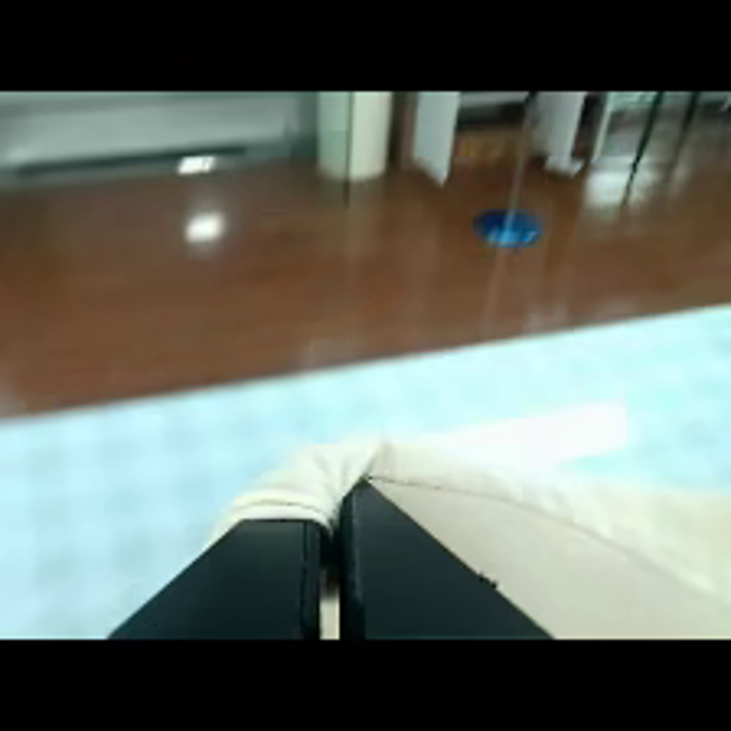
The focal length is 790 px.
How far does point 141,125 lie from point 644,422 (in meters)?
1.607

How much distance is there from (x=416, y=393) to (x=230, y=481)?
0.878 feet

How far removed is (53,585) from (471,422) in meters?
0.502

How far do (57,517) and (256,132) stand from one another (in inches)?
61.73

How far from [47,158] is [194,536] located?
4.993 ft

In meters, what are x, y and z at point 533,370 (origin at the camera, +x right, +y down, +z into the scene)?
(0.255, -0.010, 1.036)

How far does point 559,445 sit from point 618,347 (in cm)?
22.8

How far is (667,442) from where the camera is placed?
0.949 meters

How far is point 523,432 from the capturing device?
949 mm

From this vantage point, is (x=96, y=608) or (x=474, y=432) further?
(x=474, y=432)

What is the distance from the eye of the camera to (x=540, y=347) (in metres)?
1.074

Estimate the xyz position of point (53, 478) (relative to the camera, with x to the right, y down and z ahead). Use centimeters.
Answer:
(-31.4, 11.0, 85.9)

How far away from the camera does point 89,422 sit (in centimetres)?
92.3

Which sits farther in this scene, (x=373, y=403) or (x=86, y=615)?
(x=373, y=403)

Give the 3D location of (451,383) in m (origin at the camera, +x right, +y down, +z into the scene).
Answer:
(0.143, 0.007, 1.009)

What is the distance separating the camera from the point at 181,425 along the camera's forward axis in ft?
3.036

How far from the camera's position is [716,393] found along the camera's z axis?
3.354 ft

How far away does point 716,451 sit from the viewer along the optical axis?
941mm

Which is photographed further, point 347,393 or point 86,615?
point 347,393

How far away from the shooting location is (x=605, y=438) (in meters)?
0.949

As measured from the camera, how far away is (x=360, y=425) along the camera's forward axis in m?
0.942
